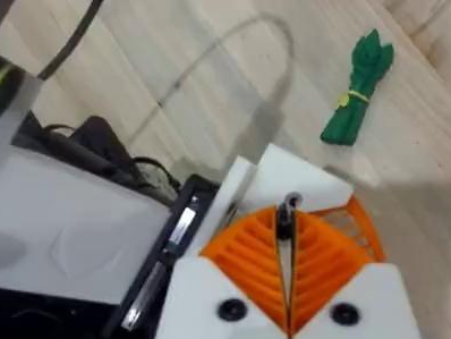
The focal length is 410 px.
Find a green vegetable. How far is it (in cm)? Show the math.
Location: (357, 89)
Edge pixels: (331, 144), (380, 40)
Size in the image = sqrt((380 - 331)^2 + (144 - 40)^2) = 115 px
True size: about 9.6 cm
Depth = focal length * true size / size in the image = 410 * 9.6 / 115 = 34.2 cm
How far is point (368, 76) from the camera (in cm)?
35.9
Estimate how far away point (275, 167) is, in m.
0.221
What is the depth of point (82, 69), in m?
0.455
